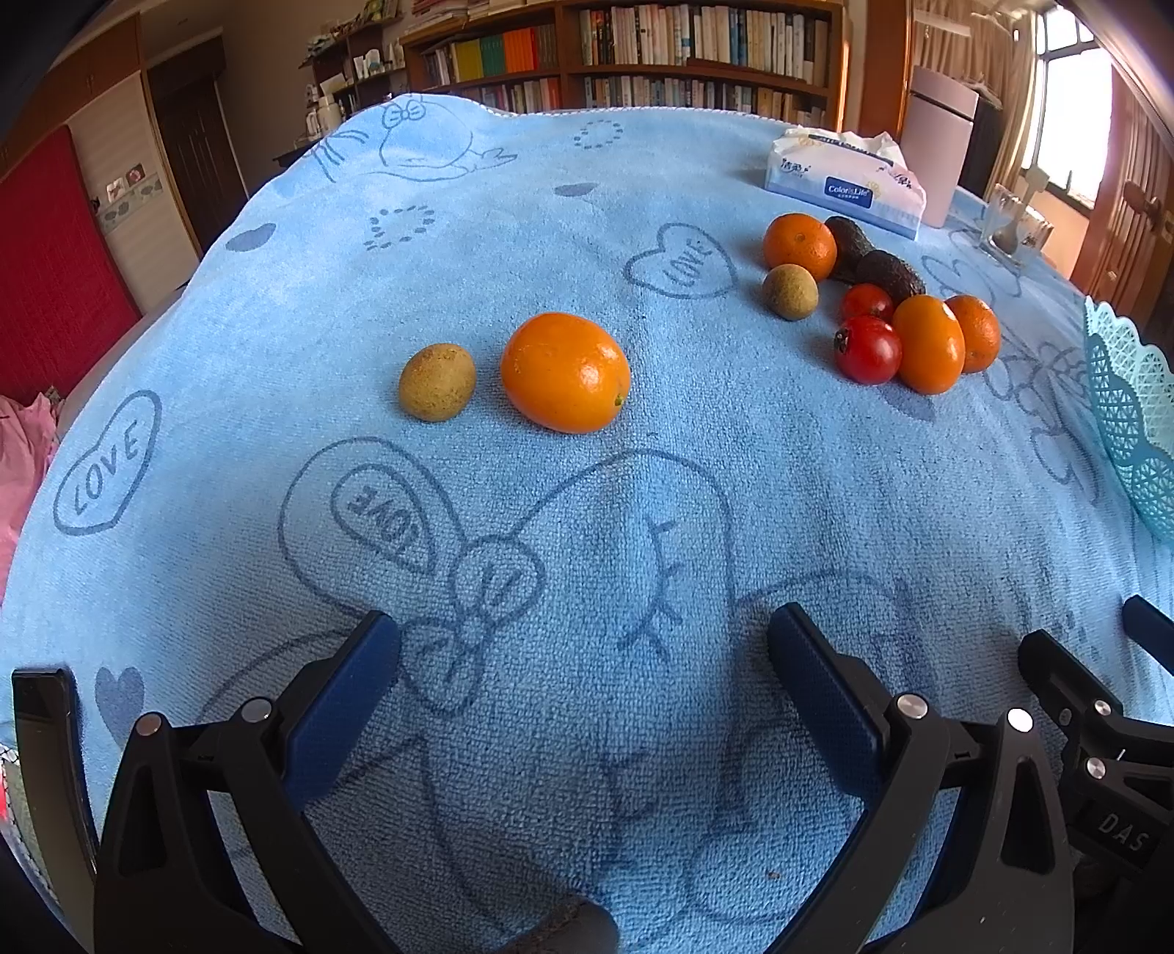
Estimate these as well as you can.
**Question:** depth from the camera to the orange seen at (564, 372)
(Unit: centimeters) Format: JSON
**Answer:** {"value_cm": 12.7}

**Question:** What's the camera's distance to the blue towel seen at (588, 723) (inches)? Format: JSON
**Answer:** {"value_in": 3.6}

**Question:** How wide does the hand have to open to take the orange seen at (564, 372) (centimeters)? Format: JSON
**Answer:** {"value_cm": 3.9}

